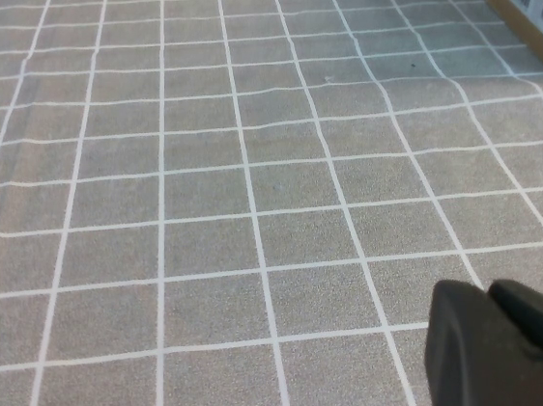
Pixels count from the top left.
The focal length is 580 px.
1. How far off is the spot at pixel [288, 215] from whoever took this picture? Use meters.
Maybe 0.302 meters.
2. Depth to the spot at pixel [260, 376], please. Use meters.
Roughly 0.234 meters from the viewpoint.
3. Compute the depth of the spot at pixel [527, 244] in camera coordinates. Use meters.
0.289 meters, roughly.
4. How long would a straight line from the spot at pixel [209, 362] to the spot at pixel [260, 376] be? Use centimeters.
My estimate is 2.2 centimeters.
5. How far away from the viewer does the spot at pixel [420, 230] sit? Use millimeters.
It's roughly 295 millimeters from the lens.
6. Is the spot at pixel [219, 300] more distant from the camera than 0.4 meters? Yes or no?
no
